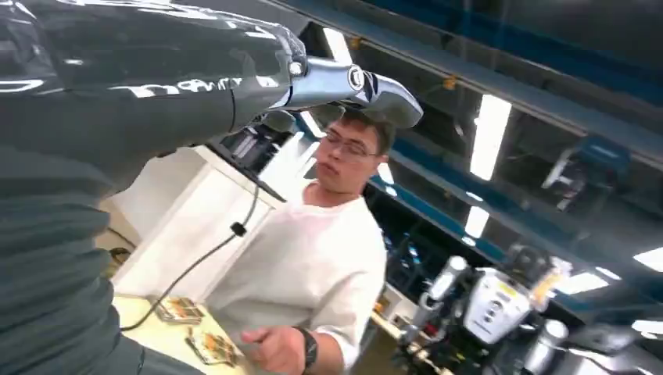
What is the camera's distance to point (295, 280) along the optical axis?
73.0 cm

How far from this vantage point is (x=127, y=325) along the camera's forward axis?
45.4 cm

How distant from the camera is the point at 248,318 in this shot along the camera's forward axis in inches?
29.07

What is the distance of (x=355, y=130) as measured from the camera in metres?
0.734

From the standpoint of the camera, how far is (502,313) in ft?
5.537

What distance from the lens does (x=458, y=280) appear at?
1898 mm

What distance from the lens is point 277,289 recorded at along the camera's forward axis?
731 mm
